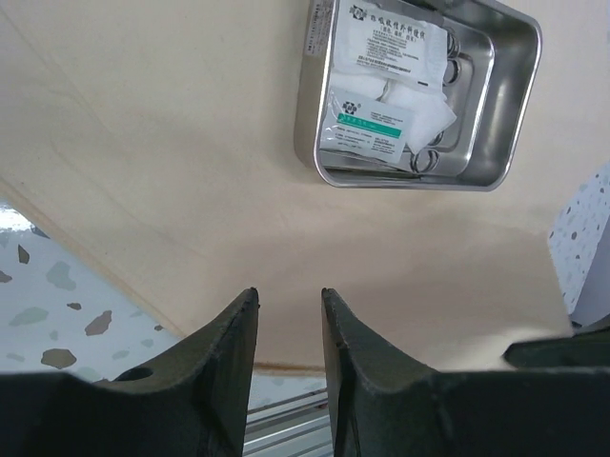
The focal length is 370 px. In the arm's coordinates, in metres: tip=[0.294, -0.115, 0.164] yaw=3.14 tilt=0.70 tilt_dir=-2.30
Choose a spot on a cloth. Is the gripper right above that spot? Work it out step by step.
Cloth: at (147, 111)
Going straight down, the gripper lands at: (195, 203)
Error right in the picture ≈ -0.025 m
Error up in the picture ≈ 0.065 m
Picture right, in the arm's axes = (cos(yaw), sin(yaw)) = (cos(3.14), sin(3.14)) = (-1.000, 0.002)
Picture up, in the arm's axes = (-sin(yaw), cos(yaw)) = (-0.002, -1.000)
Move = error right * picture right + error up * picture up = -0.025 * (-1.000, 0.002) + 0.065 * (-0.002, -1.000) = (0.025, -0.065) m
Target = tip + move = (0.294, -0.115) + (0.025, -0.065) = (0.319, -0.180) m
Length of the move = sqrt(0.025^2 + (-0.065)^2) = 0.070 m
Lined up (within 0.02 m)? 0.070 >= 0.02, so no
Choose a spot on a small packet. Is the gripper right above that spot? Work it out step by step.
Small packet: at (384, 43)
Going straight down, the gripper lands at: (195, 203)
Error right in the picture ≈ 0.157 m
Error up in the picture ≈ 0.116 m
Picture right, in the arm's axes = (cos(yaw), sin(yaw)) = (cos(3.14), sin(3.14)) = (-1.000, 0.002)
Picture up, in the arm's axes = (-sin(yaw), cos(yaw)) = (-0.002, -1.000)
Move = error right * picture right + error up * picture up = 0.157 * (-1.000, 0.002) + 0.116 * (-0.002, -1.000) = (-0.157, -0.116) m
Target = tip + move = (0.294, -0.115) + (-0.157, -0.116) = (0.137, -0.231) m
Length of the move = sqrt((-0.157)^2 + (-0.116)^2) = 0.195 m
Lined up (within 0.02 m)? 0.195 >= 0.02, so no
